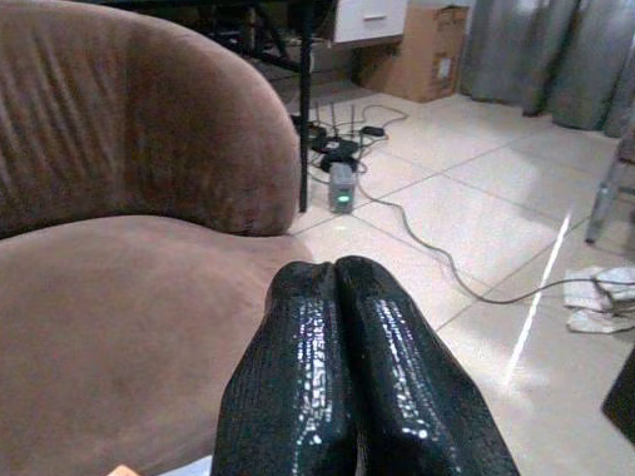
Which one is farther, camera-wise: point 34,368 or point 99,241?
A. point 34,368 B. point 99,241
B
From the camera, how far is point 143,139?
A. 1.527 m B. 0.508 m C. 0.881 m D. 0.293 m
C
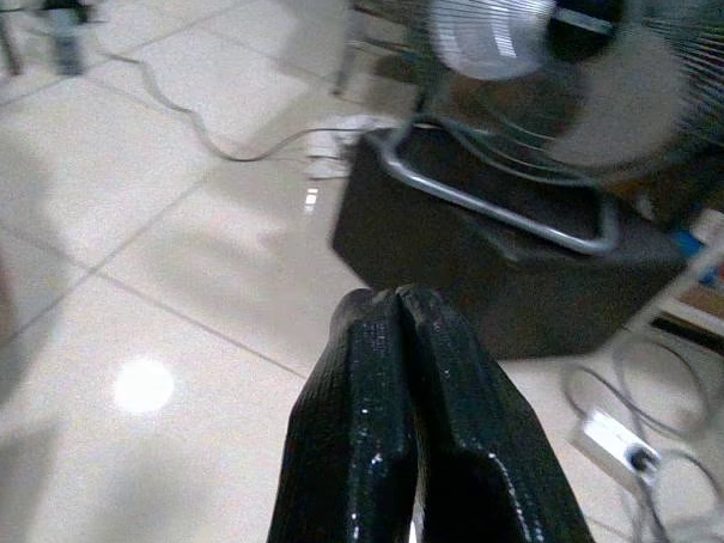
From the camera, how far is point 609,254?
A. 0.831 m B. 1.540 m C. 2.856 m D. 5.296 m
A
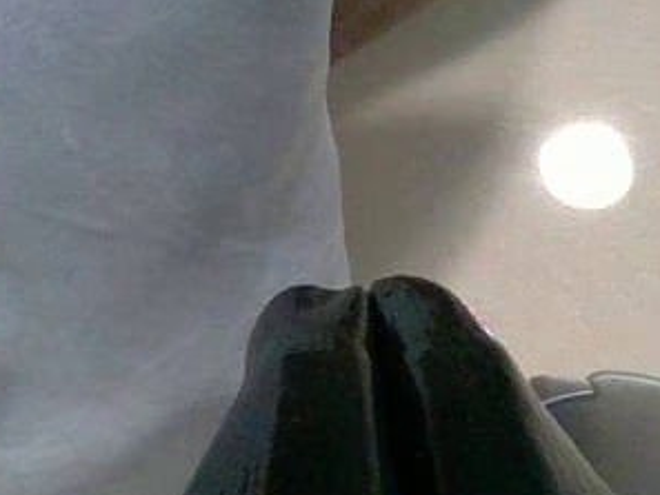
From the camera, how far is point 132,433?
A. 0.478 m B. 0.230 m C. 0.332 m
C
